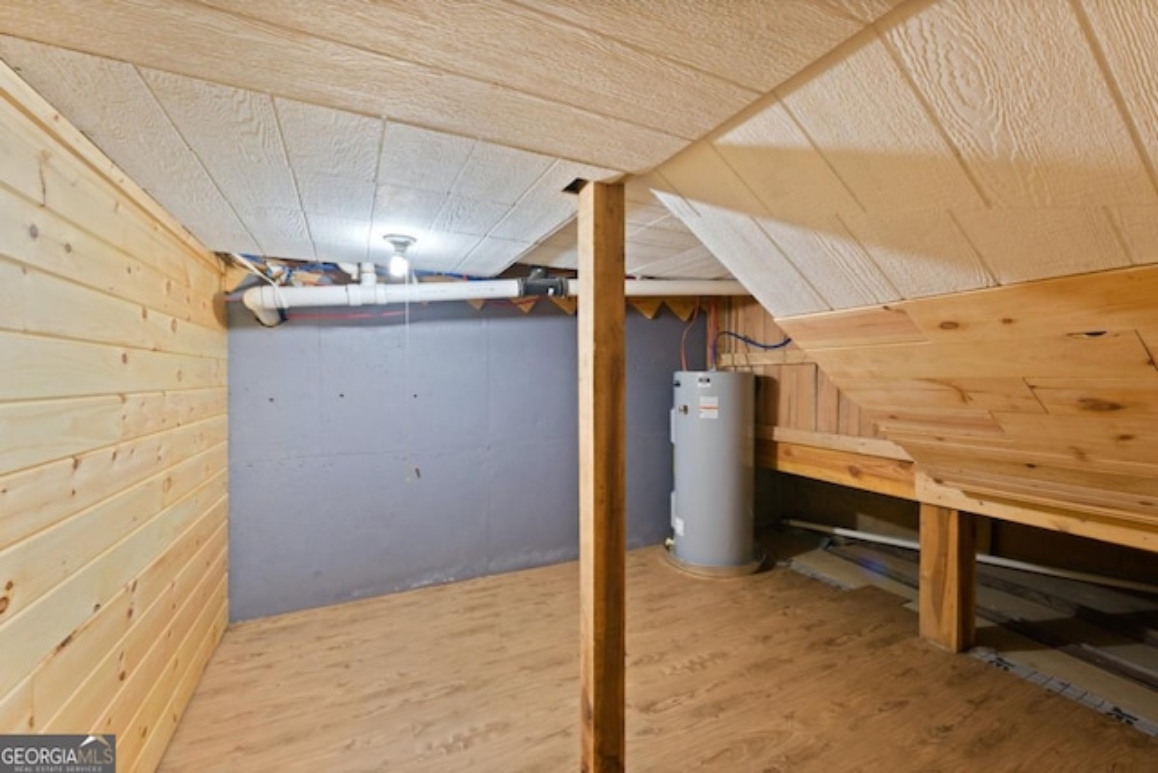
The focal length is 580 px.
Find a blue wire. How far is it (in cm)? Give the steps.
Location: (746, 341)
Endpoints: (711, 344), (791, 341)
Size in pixels = √((791 - 711)² + (344 - 341)²) = 80 px
True size ≈ 54.0 cm
Distance = focal length × true size / size in pixels = 580 × 54.0 / 80 = 391.5 cm
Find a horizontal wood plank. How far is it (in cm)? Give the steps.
Location: (840, 467)
Endpoints: (757, 451), (912, 482)
Size in pixels = √((912 - 757)² + (482 - 451)²) = 158 px
True size ≈ 83.0 cm
Distance = focal length × true size / size in pixels = 580 × 83.0 / 158 = 304.7 cm
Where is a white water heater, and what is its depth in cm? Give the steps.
Location: (713, 473)
Endpoints: (713, 372), (715, 574)
Size in pixels = √((715 - 713)² + (574 - 372)²) = 202 px
True size ≈ 117.0 cm
Distance = focal length × true size / size in pixels = 580 × 117.0 / 202 = 335.9 cm
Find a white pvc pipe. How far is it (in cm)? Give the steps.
Location: (455, 290)
Endpoints: (241, 297), (740, 286)
Size in pixels = √((740 - 241)² + (297 - 286)²) = 499 px
True size ≈ 240.5 cm
Distance = focal length × true size / size in pixels = 580 × 240.5 / 499 = 279.5 cm
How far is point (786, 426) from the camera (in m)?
3.42
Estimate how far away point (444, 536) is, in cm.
321.3
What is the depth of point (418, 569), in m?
3.16
